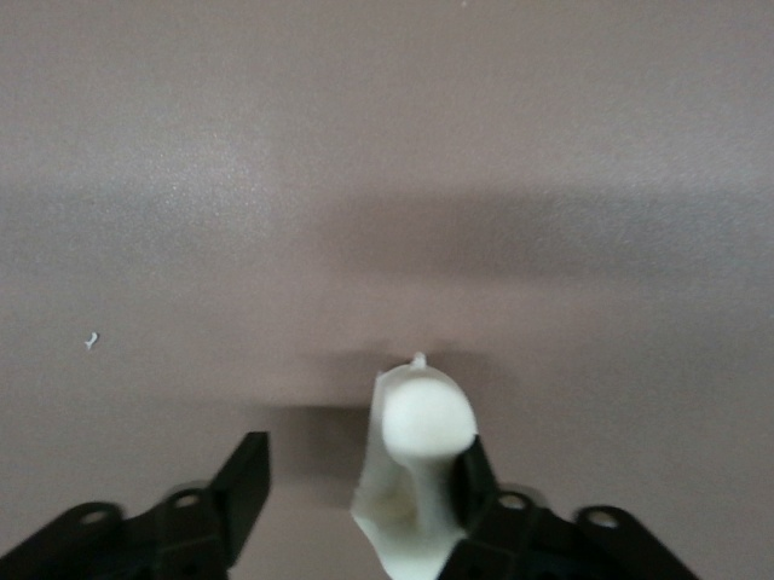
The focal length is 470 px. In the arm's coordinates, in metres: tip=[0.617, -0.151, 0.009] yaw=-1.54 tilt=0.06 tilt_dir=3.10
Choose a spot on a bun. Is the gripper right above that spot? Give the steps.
Bun: at (417, 464)
Where the gripper would land: (361, 472)
Error right in the picture ≈ 0.019 m
Error up in the picture ≈ 0.016 m
Picture right, in the arm's axes = (cos(yaw), sin(yaw)) = (cos(-1.54), sin(-1.54)) = (0.031, -1.000)
Picture up, in the arm's axes = (-sin(yaw), cos(yaw)) = (1.000, 0.031)
Move = error right × picture right + error up × picture up = 0.019 × (0.031, -1.000) + 0.016 × (1.000, 0.031) = (0.017, -0.019) m
Goal = tip + move = (0.617, -0.151) + (0.017, -0.019) = (0.634, -0.170) m
Length of the move = √(0.017² + (-0.019)²) = 0.025 m
Lined up (within 0.02 m)? 0.025 ≥ 0.02, so no
